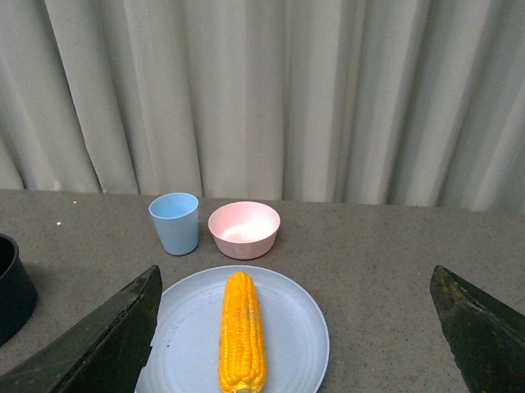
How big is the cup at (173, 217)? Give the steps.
True size ≈ 10.5 cm
Opposite edges: (173, 193), (173, 255)
Size in the image = 255 - 193 = 62 px
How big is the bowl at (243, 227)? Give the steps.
True size ≈ 11.4 cm
Opposite edges: (210, 230), (276, 230)
Size in the image = 276 - 210 = 66 px
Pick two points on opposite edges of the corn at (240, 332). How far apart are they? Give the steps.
True size ≈ 4.6 cm
Opposite edges: (221, 332), (262, 332)
Size in the image = 262 - 221 = 41 px
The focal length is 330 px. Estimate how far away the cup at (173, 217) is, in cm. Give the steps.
Distance from the camera = focal length × true size / size in the image = 330 × 10.5 / 62 = 55.9 cm
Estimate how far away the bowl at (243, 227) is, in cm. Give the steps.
Distance from the camera = focal length × true size / size in the image = 330 × 11.4 / 66 = 57.0 cm
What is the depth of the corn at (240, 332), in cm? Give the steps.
Distance from the camera = focal length × true size / size in the image = 330 × 4.6 / 41 = 37.0 cm
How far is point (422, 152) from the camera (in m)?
0.638
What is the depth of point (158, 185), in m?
0.704
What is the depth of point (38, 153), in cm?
70.0
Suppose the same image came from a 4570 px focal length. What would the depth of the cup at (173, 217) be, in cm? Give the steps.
Distance from the camera = focal length × true size / size in the image = 4570 × 10.5 / 62 = 774.0 cm
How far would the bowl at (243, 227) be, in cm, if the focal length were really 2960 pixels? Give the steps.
Distance from the camera = focal length × true size / size in the image = 2960 × 11.4 / 66 = 511.3 cm
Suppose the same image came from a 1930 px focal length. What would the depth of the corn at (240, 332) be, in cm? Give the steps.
Distance from the camera = focal length × true size / size in the image = 1930 × 4.6 / 41 = 216.5 cm
